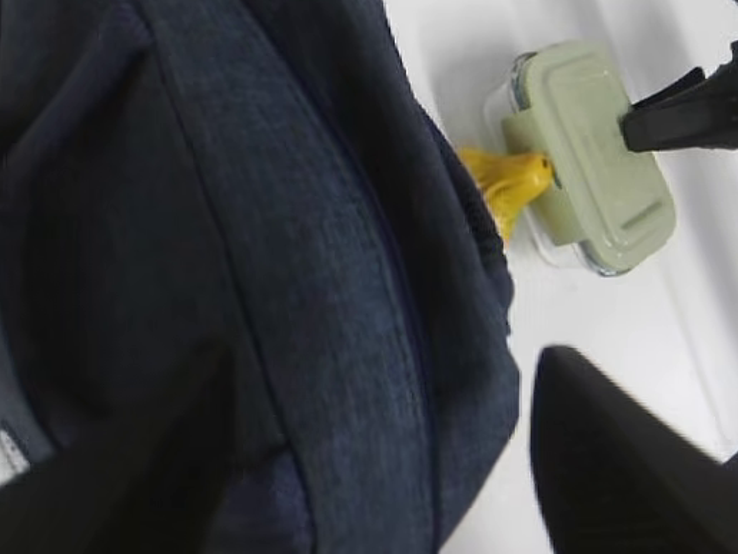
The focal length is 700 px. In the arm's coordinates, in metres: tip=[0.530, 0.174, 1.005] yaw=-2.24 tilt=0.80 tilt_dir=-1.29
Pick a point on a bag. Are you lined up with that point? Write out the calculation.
Bag: at (200, 225)
Going straight down, the gripper lands at: (253, 386)
Gap right in the picture ≈ -0.014 m
Gap up in the picture ≈ 0.039 m
Picture right, in the arm's axes = (cos(yaw), sin(yaw)) = (cos(-2.24), sin(-2.24)) = (-0.620, -0.784)
Picture up, in the arm's axes = (-sin(yaw), cos(yaw)) = (0.784, -0.620)
Move = gap right × picture right + gap up × picture up = -0.014 × (-0.620, -0.784) + 0.039 × (0.784, -0.620) = (0.039, -0.013) m
Target = tip + move = (0.530, 0.174) + (0.039, -0.013) = (0.569, 0.161) m
Distance to move = √(0.039² + (-0.013)²) = 0.041 m
Lined up (within 0.02 m)? 0.041 ≥ 0.02, so no
